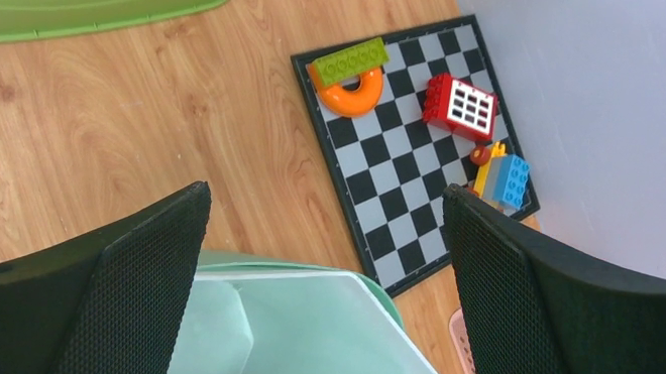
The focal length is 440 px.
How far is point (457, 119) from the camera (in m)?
0.569
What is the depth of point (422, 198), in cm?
56.5
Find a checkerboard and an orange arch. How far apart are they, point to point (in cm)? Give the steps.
Checkerboard: at (395, 157), depth ≈ 55.5 cm
Orange arch: at (350, 102), depth ≈ 52.2 cm
Gap in the image plane ≈ 8.9 cm
Depth gap = 55.5 − 52.2 = 3.3 cm
Distance = √(gap in the image plane² + depth gap²) = √(8.9² + 3.3²) = 9.5 cm
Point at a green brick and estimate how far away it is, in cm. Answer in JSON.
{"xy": [341, 66], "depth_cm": 51.1}
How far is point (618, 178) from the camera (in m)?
0.558
